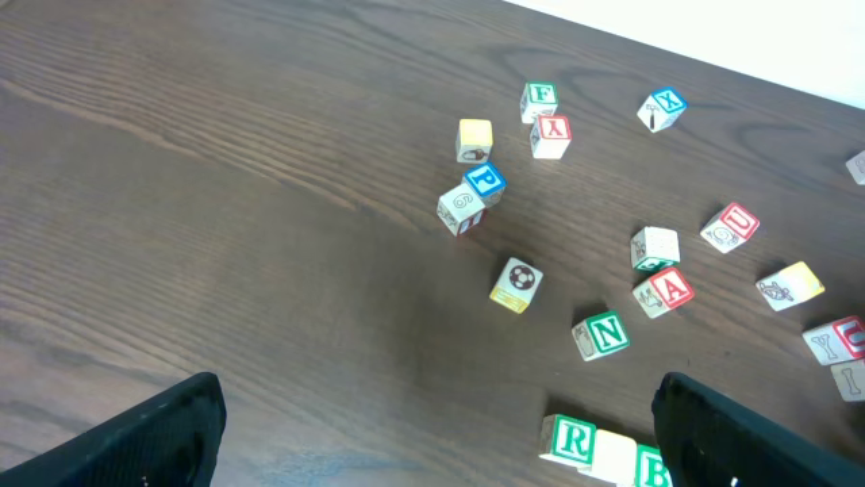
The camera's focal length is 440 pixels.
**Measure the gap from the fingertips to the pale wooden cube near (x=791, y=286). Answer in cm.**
About 41.9 cm straight-line.

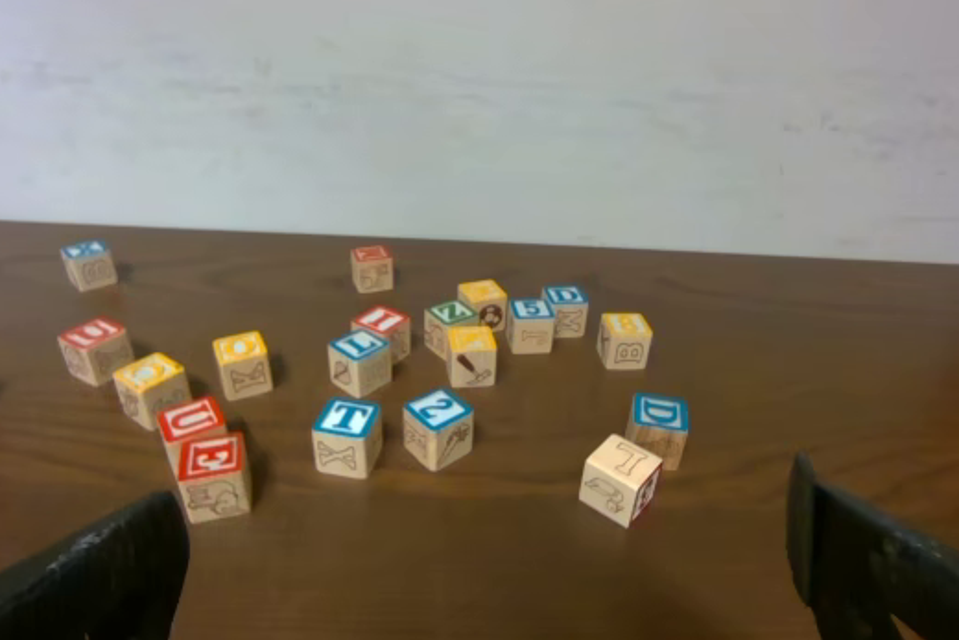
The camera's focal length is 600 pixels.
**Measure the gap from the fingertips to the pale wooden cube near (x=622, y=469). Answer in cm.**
About 22.5 cm straight-line.

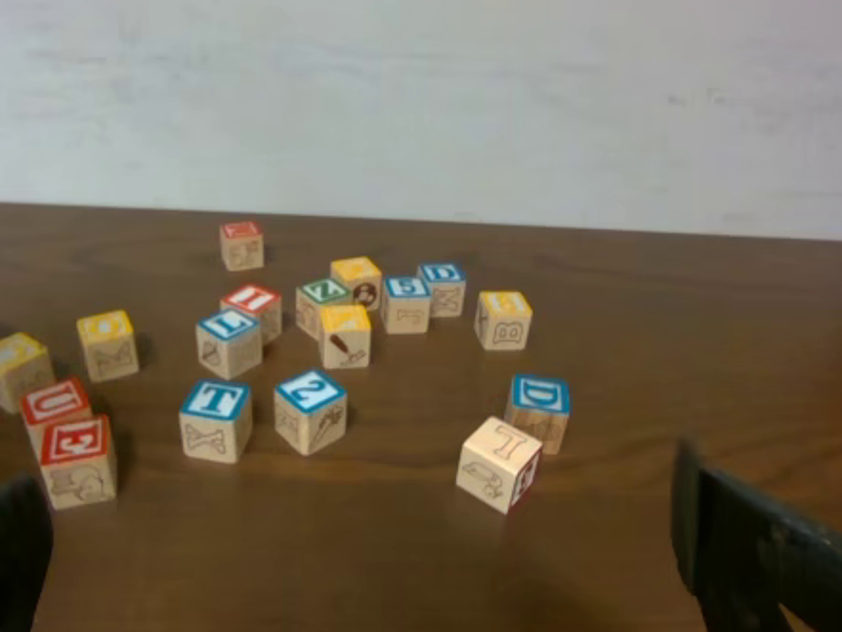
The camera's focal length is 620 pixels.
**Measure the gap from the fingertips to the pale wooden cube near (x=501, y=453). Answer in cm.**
About 22.5 cm straight-line.

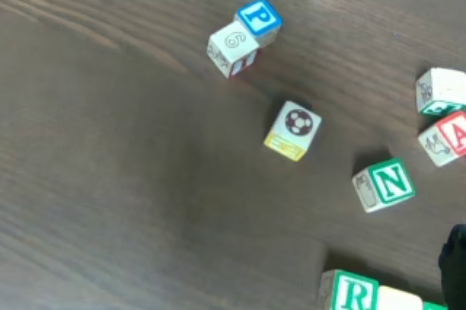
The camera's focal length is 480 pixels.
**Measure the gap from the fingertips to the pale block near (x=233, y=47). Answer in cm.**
About 29.3 cm straight-line.

